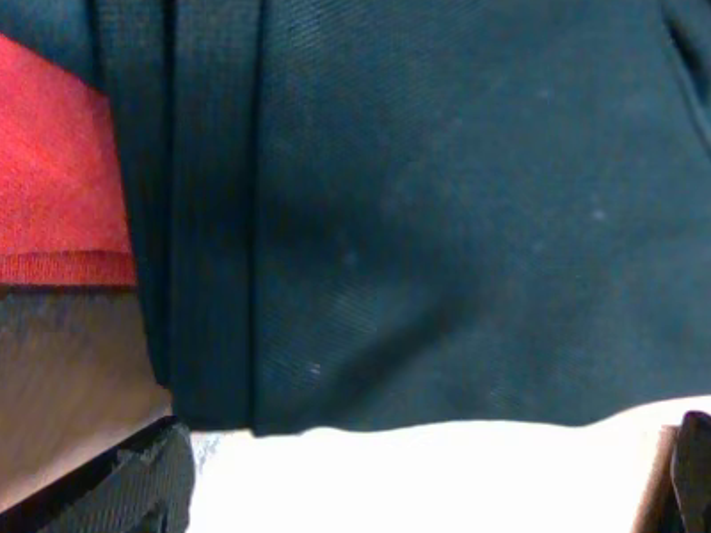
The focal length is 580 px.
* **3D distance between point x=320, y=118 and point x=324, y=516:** 3.6 inches
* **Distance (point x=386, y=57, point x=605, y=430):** 5.1 inches
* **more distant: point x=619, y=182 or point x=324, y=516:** Point x=324, y=516
